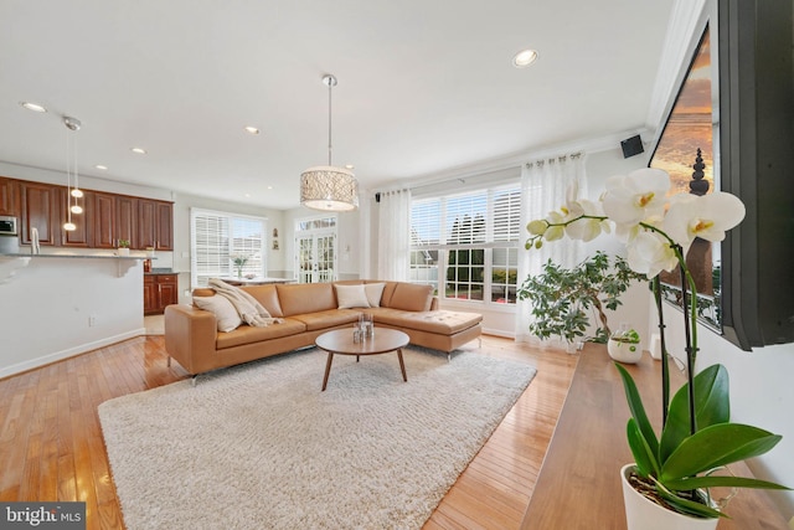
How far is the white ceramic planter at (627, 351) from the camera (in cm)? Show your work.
Endpoints: (607, 349), (642, 354)
Physical size ≈ 19.7 cm
Size in the image = √((642 - 607)² + (354 - 349)²) = 35 px
Focal length ≈ 280 px
Distance = focal length · physical size / size in the image = 280 · 19.7 / 35 = 157.6 cm
